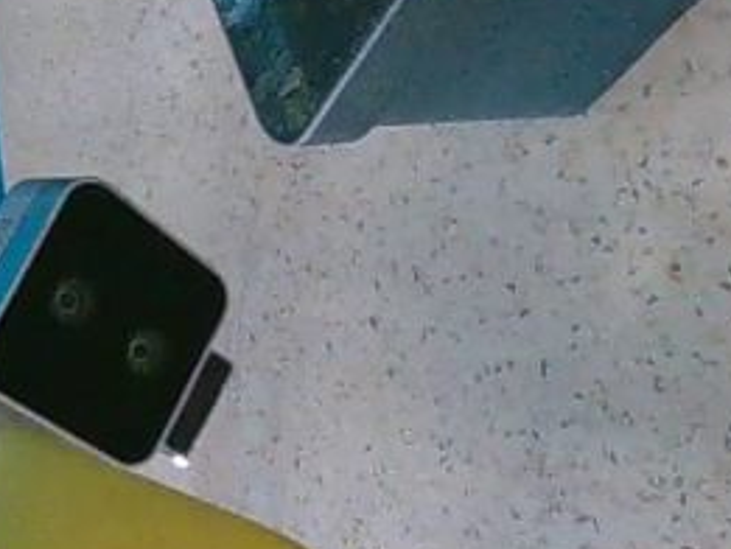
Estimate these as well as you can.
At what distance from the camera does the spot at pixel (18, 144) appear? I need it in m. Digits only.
0.613
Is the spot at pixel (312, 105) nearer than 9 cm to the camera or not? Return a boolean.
False
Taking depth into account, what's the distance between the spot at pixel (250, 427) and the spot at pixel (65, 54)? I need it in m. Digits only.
0.225
